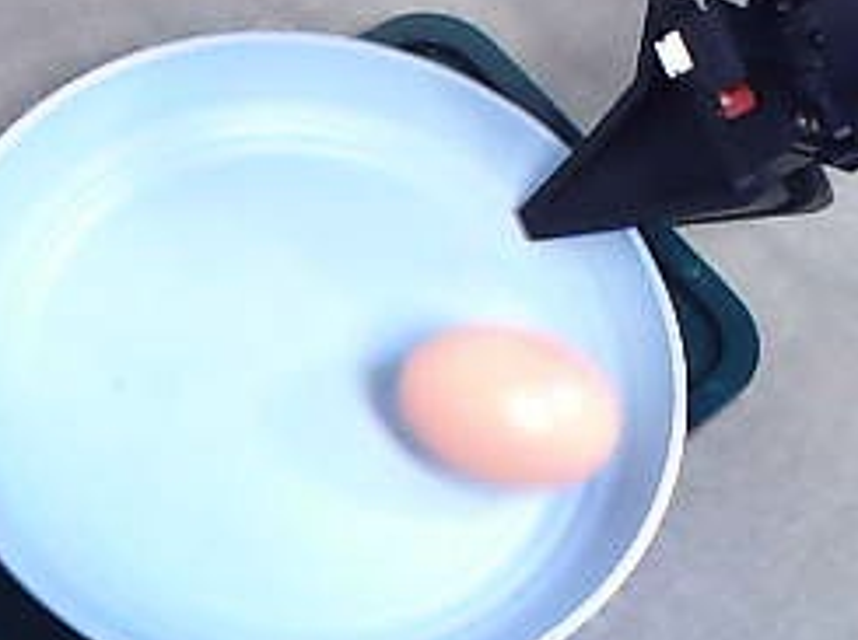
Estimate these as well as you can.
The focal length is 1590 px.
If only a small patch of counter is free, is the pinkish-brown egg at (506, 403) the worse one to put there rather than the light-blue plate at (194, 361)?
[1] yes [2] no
[2] no
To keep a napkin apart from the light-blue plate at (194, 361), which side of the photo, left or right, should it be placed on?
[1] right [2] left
[1] right
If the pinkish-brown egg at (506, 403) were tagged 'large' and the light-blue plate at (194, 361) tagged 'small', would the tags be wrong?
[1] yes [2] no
[1] yes
